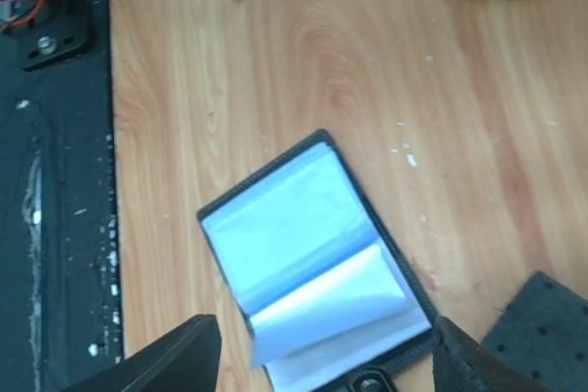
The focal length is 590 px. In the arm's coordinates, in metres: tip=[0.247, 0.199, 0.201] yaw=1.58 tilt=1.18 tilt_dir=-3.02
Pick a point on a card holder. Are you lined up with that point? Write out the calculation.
Card holder: pixel (321, 281)
Spot straight below the gripper: (422, 386)
Offset right in the image ≈ -0.056 m
Offset up in the image ≈ 0.063 m
Image right, in the arm's axes = (cos(yaw), sin(yaw)) = (cos(1.58), sin(1.58)) = (-0.009, 1.000)
Image up, in the arm's axes = (-sin(yaw), cos(yaw)) = (-1.000, -0.009)
Move = offset right · image right + offset up · image up = -0.056 · (-0.009, 1.000) + 0.063 · (-1.000, -0.009) = (-0.062, -0.057) m
Target = tip + move = (0.247, 0.199) + (-0.062, -0.057) = (0.185, 0.142) m
Length of the move = √((-0.062)² + (-0.057)²) = 0.084 m
Lined up (within 0.02 m)? 0.084 ≥ 0.02, so no
